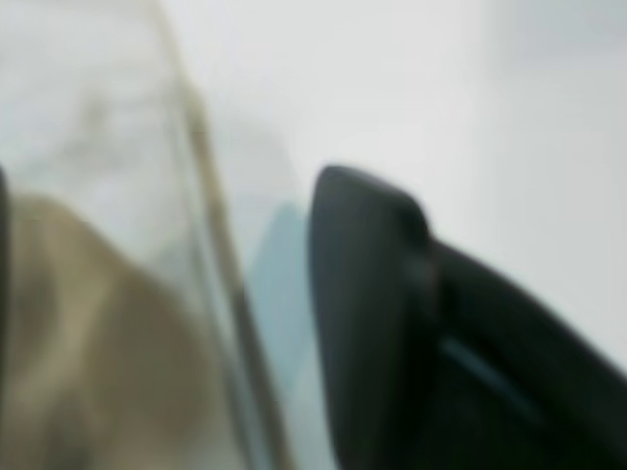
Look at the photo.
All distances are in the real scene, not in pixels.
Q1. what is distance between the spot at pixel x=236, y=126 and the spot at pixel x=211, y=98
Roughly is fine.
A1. 6 mm.

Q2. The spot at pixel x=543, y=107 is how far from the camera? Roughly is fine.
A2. 134 mm.

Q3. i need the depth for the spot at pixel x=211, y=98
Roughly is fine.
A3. 124 mm.

